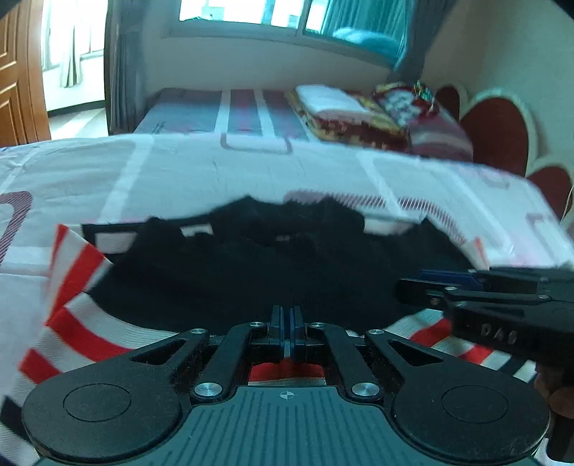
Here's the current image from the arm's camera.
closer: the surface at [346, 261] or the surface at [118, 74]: the surface at [346, 261]
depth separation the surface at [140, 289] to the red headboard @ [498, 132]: 1.007 m
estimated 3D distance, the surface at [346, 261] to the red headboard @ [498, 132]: 1.765 m
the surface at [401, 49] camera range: 1.440 m
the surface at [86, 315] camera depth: 0.137 m
